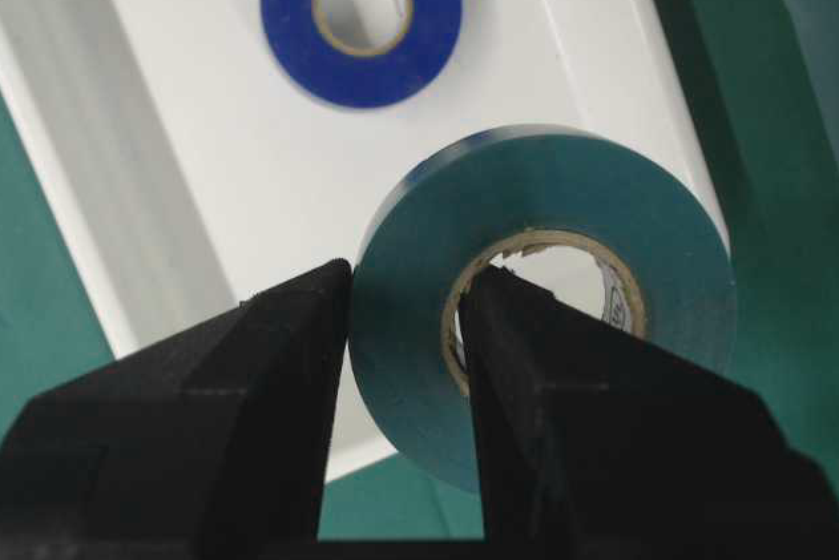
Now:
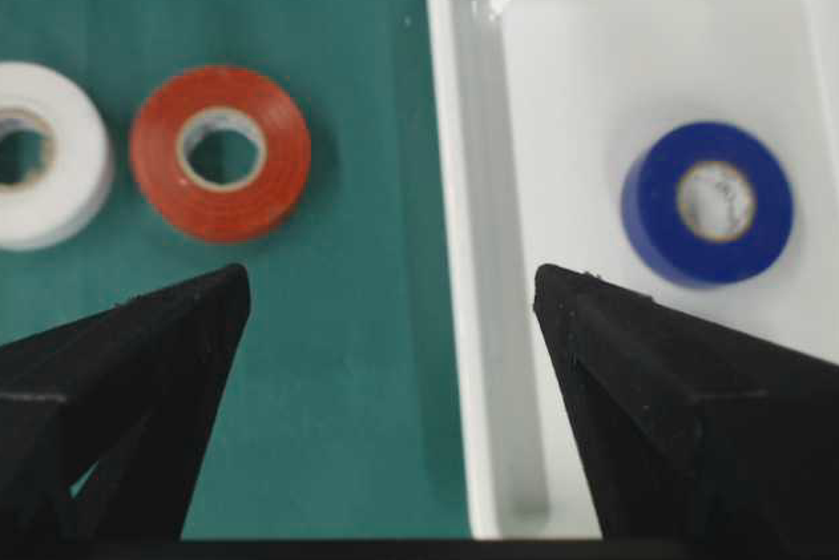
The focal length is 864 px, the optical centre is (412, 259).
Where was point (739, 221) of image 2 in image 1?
[402, 19]
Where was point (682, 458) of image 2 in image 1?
on the gripper
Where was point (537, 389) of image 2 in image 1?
[221, 274]
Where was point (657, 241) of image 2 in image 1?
[302, 76]
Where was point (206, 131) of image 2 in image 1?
out of view
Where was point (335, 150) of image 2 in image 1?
out of view
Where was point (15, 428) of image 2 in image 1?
on the gripper
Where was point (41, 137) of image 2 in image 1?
out of view
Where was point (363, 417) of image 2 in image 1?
[35, 359]
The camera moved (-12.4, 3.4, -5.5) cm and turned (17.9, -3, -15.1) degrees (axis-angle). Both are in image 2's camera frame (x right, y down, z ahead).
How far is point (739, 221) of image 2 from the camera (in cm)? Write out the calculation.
Match in image 1: (402, 19)
Lens distortion: small
Without the rotation = (402, 19) rotated by (-17.9, 3, 15.1) degrees = (473, 303)
Parallax in x = 473 - 739 = -266 px
Pixels from centre = 473 - 412 = 61 px
Depth = (focal length * move right - pixels from centre * move ahead) / parallax = (864 * (-12.4) - 61 * (-5.5)) / (-266) = (-10713.6 - (-335.5)) / (-266) = -10378.1 / (-266) = 39.0 cm
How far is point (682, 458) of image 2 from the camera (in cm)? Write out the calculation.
Match in image 1: it moves with the camera, so can't triangulate
Estimated depth ~ 9.4 cm
